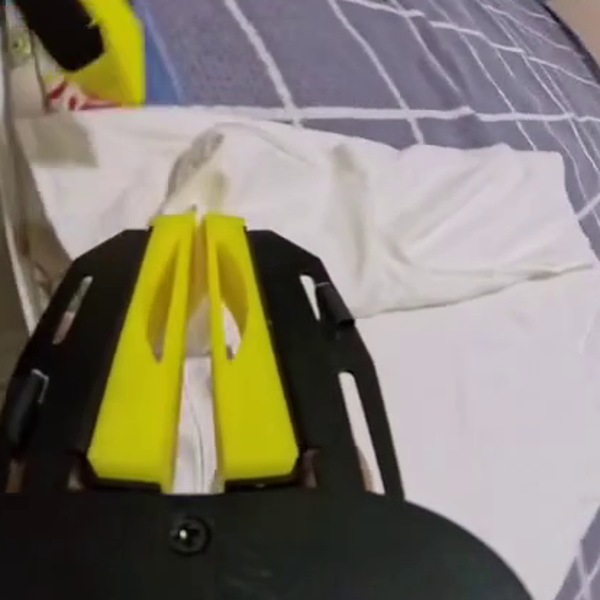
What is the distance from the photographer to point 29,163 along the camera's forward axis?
21.7 cm

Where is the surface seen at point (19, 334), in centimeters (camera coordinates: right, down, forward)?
(-58.8, 9.6, 73.4)

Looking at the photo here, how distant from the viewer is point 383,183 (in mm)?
402

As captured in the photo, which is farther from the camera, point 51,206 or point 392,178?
point 392,178

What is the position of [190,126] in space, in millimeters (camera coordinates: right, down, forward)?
(-83, -134, 286)

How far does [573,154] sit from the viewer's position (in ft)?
2.968

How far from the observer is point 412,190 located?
16.71 inches

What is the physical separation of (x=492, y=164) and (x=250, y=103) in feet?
1.248

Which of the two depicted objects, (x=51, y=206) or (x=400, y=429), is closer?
(x=51, y=206)

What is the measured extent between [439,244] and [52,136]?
0.375m

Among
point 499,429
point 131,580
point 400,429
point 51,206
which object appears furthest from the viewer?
point 499,429

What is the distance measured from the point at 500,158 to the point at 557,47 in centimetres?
176.9

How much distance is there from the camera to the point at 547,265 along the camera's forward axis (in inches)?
21.21

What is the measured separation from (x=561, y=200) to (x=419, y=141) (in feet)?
1.219

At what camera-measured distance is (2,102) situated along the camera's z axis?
0.276 m

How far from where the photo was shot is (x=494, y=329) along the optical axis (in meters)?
0.437

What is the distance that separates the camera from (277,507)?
0.180ft

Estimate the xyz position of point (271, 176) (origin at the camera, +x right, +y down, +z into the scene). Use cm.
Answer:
(-2.1, -9.7, 30.9)

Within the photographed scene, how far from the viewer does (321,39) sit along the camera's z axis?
45.8 centimetres

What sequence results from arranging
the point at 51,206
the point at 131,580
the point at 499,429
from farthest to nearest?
the point at 499,429 → the point at 51,206 → the point at 131,580

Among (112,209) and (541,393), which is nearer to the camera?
(112,209)

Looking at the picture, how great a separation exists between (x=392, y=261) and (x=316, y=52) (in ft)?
0.933

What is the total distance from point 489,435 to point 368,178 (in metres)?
0.286
